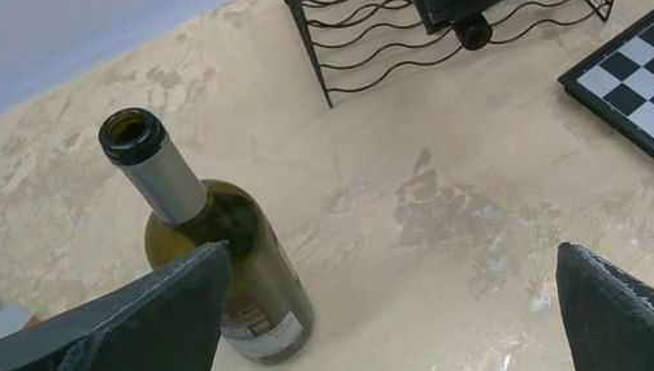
farther from viewpoint pixel (x=189, y=177) vs pixel (x=206, y=146) ... pixel (x=206, y=146)
pixel (x=353, y=303) depth value (cm) ... 51.9
closest to lens, pixel (x=60, y=251) or pixel (x=37, y=33) ... pixel (x=60, y=251)
depth reading for pixel (x=455, y=164) (cm) ... 57.8
distance camera to pixel (x=247, y=113) (cm) ... 66.1
